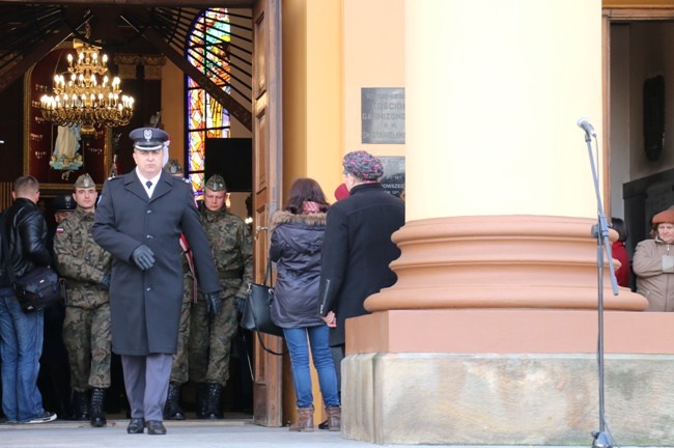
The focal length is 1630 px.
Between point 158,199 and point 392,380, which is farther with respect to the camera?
point 158,199

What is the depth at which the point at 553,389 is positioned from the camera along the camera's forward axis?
7.15m

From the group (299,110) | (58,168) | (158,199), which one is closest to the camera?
(158,199)

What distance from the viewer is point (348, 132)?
11.7m

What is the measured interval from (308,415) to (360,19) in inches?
119

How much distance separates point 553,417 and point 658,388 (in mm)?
522

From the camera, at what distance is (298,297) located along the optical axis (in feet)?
34.5

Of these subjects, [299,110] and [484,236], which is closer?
[484,236]

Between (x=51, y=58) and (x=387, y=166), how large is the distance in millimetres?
14601

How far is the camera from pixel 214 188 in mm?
12812

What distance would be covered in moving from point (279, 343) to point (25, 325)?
193 centimetres

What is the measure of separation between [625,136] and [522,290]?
926 centimetres

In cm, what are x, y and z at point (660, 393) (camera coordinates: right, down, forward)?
(144, 76, 727)

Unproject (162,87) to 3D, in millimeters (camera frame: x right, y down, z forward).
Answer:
(-2739, -2137, 25516)

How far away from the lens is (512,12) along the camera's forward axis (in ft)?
25.0

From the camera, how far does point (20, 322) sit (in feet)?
39.7

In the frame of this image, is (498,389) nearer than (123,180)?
Yes

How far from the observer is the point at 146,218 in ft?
31.2

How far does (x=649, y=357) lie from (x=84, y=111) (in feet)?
43.9

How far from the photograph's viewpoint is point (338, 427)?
34.3 ft

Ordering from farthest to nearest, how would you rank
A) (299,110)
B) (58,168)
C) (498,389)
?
(58,168) → (299,110) → (498,389)

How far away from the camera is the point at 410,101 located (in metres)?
7.88

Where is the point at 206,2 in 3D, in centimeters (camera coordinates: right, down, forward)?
(-102, -174, 1281)
